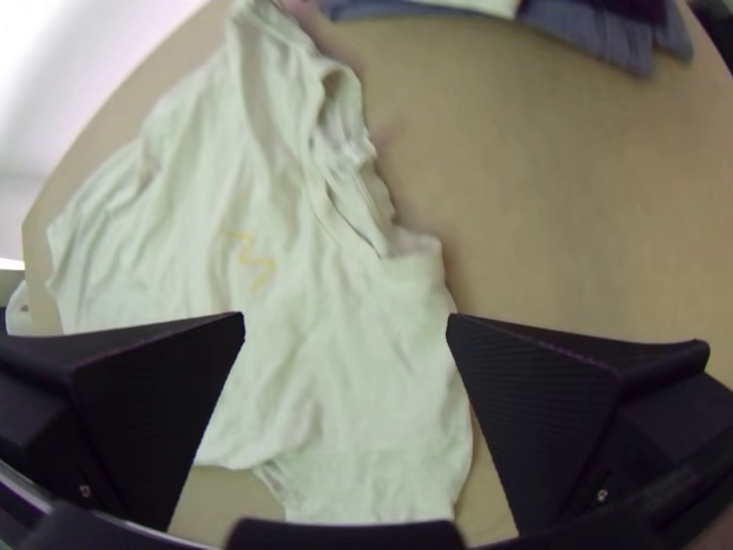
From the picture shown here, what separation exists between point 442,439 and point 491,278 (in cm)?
12.8

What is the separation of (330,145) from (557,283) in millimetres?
200

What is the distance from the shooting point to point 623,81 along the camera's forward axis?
7.12 inches

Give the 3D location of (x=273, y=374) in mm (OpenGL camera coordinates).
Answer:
(-80, -89, -291)

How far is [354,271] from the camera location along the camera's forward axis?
262 millimetres

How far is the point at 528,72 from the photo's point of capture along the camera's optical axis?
0.21 metres

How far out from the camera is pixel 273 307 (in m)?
0.29

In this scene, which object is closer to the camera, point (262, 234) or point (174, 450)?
point (174, 450)

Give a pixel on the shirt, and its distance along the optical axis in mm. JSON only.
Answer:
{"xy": [266, 234], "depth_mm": 286}

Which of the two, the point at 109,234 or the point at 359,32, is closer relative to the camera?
the point at 359,32

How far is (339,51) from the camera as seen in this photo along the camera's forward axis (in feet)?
0.83

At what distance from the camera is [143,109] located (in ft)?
1.12

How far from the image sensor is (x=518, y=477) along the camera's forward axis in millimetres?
70

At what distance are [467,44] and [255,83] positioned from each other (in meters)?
0.20

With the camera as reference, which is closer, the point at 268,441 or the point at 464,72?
the point at 464,72

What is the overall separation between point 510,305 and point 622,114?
167mm

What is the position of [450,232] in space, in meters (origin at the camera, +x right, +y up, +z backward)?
(0.059, 0.029, -0.238)

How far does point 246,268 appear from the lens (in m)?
0.29
